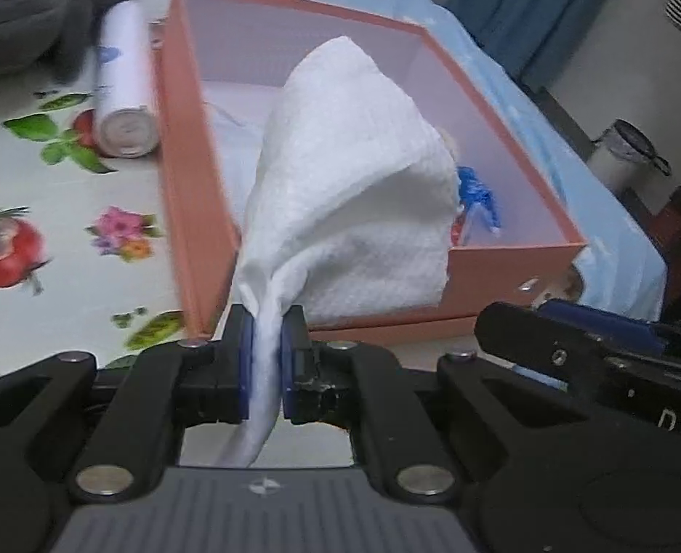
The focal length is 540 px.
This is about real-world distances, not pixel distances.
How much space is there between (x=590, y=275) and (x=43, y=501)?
0.66 m

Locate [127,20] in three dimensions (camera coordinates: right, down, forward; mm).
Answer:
(-216, -260, 482)

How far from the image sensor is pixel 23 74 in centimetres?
44.4

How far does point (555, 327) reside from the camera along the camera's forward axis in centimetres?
17.1

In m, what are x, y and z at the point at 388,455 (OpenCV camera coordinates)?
(0.007, 0.024, 0.069)

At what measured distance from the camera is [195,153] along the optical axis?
0.35 meters

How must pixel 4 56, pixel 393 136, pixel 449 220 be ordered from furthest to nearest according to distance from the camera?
pixel 4 56 > pixel 449 220 > pixel 393 136

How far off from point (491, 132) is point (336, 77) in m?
0.37

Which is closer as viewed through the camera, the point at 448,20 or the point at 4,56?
the point at 4,56

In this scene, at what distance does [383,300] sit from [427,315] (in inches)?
9.04

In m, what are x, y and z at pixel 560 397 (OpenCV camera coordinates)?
(0.038, 0.022, 0.087)

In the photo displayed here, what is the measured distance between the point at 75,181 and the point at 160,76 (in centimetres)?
13.4

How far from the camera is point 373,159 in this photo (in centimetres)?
17.3

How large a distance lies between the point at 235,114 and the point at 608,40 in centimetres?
218.3

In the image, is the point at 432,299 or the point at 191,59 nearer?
the point at 432,299

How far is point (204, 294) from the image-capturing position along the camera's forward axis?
1.113ft

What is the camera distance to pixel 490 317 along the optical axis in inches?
7.74

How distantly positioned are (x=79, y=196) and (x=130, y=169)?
58 mm

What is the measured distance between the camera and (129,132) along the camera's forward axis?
0.43m

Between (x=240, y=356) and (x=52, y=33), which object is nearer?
(x=240, y=356)

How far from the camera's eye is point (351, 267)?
0.601 ft

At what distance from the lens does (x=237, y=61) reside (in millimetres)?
551

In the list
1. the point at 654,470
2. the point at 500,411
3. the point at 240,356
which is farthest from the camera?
the point at 240,356
